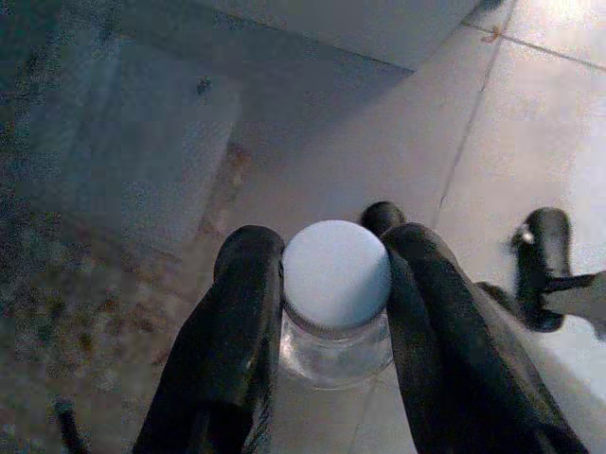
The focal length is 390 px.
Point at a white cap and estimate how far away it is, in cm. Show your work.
Location: (337, 271)
Endpoints: (337, 220), (337, 328)
Size in the image = 328 − 220 = 108 px
True size ≈ 2.6 cm
Depth = focal length × true size / size in the image = 390 × 2.6 / 108 = 9.4 cm
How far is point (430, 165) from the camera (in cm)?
59.7
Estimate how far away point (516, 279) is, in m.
0.61
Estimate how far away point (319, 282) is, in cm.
8.7
